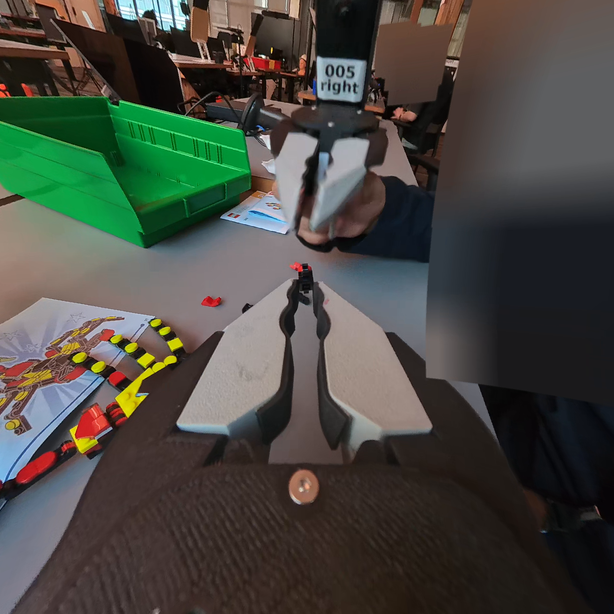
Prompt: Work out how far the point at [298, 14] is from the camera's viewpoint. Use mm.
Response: 4870 mm

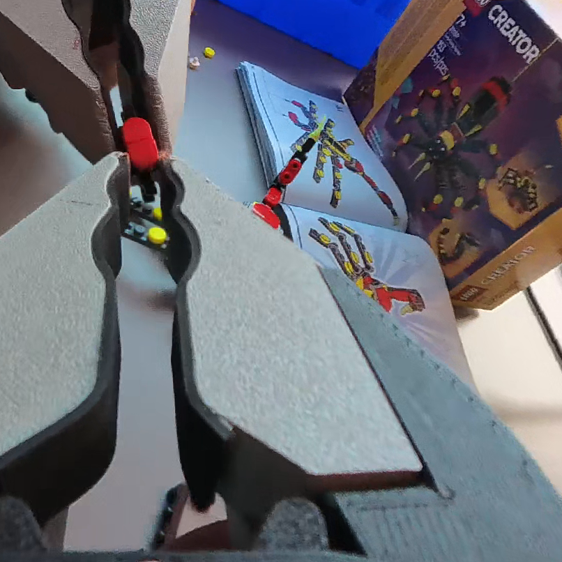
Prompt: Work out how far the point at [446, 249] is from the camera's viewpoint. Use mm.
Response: 371 mm

